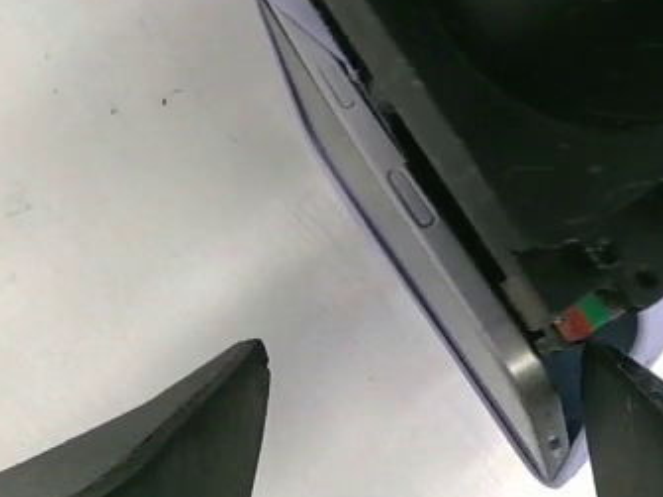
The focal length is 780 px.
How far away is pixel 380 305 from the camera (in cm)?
26.9

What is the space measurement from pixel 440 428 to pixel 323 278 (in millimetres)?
66

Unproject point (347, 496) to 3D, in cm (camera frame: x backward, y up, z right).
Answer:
(-26.5, -8.5, 0.6)

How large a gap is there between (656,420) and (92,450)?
2.80 inches

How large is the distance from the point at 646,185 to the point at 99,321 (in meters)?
0.209

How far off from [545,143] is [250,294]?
17.5cm

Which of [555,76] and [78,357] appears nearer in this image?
[555,76]

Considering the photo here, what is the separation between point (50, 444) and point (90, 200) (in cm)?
8.4

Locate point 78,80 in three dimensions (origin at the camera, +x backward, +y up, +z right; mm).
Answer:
(-282, 58, -86)

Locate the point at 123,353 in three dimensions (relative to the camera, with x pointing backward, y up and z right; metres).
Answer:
(-0.274, -0.036, -0.070)

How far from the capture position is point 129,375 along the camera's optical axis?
0.273 m

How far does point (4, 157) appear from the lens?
0.925 feet

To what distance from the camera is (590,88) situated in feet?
0.341

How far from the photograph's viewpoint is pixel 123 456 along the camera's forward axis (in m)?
0.093

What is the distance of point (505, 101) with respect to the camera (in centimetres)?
11.1

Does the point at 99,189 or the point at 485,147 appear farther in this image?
the point at 99,189

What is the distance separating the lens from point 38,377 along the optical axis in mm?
275

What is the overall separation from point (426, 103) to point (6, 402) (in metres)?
0.217

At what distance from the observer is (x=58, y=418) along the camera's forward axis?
0.274 metres

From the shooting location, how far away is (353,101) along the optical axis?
19.1 centimetres
